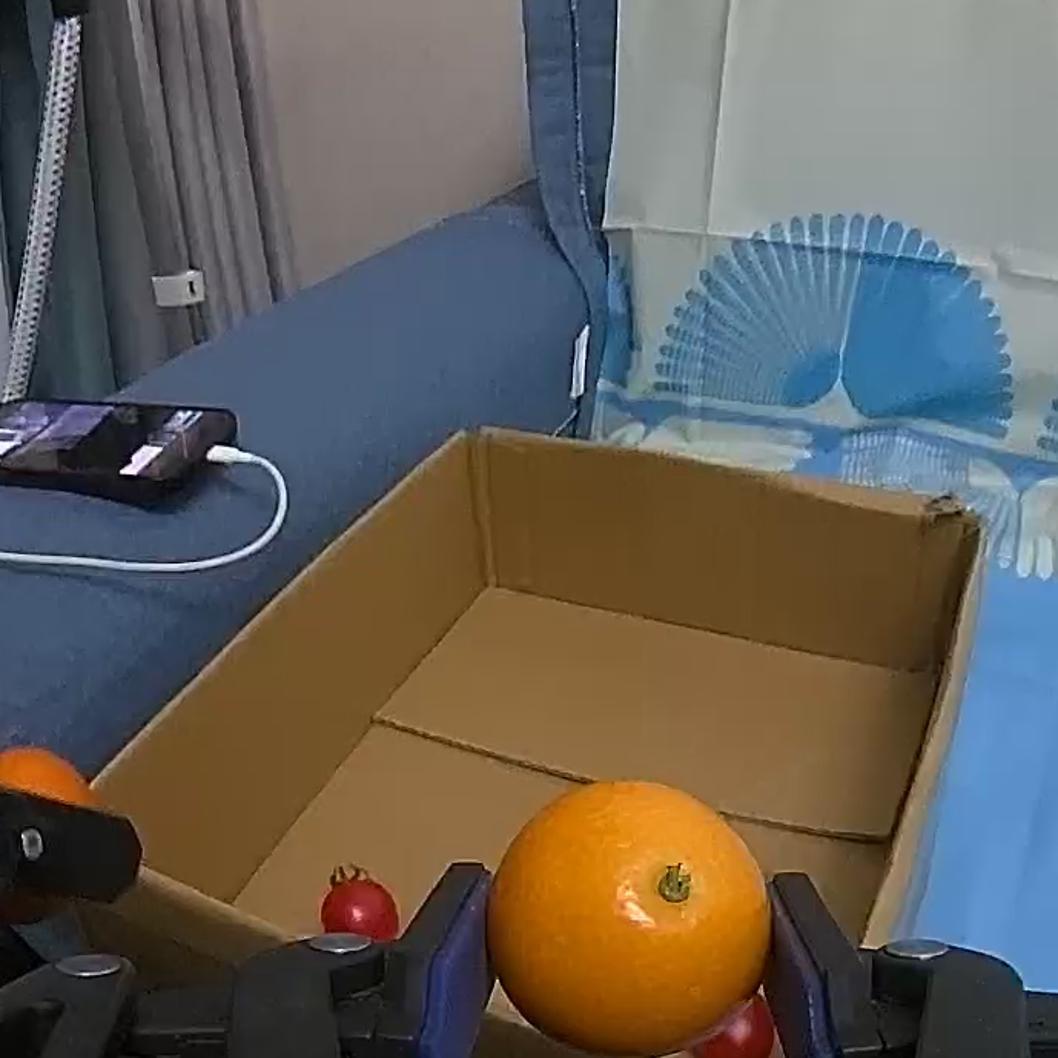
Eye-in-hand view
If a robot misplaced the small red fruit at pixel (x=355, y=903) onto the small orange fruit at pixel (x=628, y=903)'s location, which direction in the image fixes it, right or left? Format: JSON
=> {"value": "left"}
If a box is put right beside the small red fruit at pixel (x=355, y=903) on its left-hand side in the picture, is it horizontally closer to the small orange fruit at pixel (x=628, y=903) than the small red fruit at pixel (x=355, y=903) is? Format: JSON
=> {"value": "no"}
